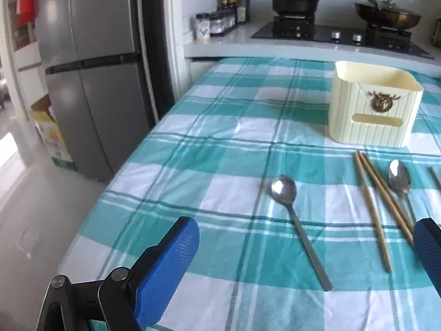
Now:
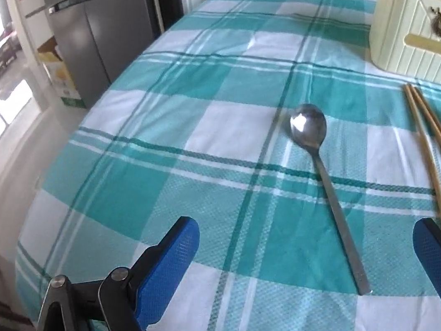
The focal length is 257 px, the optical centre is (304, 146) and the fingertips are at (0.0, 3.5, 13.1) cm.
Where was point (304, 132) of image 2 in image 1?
[281, 194]
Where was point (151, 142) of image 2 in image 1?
[173, 204]
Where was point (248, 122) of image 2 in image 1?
[242, 188]
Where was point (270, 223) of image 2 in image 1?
[263, 251]
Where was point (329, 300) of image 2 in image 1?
[305, 294]
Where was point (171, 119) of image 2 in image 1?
[186, 187]
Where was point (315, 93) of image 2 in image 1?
[288, 165]
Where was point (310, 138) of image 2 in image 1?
[286, 197]
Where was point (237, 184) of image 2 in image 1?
[239, 229]
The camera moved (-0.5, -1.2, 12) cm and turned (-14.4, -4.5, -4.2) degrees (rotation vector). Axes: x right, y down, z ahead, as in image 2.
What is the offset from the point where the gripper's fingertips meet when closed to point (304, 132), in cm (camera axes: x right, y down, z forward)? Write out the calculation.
In image 1: (281, 194)
Lens distortion: small
Corrected for the turn = (281, 194) rotated by (14.4, 4.5, 4.2) degrees = (300, 128)
Disparity in x = 300 - 304 = -4 px, too small to triangulate
Estimated depth ~ 23.7 cm
Right of the camera = (x - centre x) * depth / focal length = (304 - 304) * 23.7 / 257 = 0.0 cm
Down from the camera = (y - centre y) * depth / focal length = (132 - 146) * 23.7 / 257 = -1.3 cm
From the fingertips = (right, down, depth) - fingertips = (0.0, -1.3, 23.7) - (0.0, 3.5, 13.1) = (0.0, -4.8, 10.6) cm
Is that point where the fingertips would close? no
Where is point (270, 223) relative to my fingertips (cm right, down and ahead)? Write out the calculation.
In image 1: (263, 251)
Lens distortion: too large to triangulate
Estimated depth ~ 19.0 cm
Right of the camera ~ -2.6 cm
Down from the camera ~ 5.9 cm
From the fingertips = (right, down, depth) - fingertips = (-2.6, 5.9, 19.0) - (0.0, 3.5, 13.1) = (-2.6, 2.4, 5.9) cm
Is that point where the fingertips would close? no
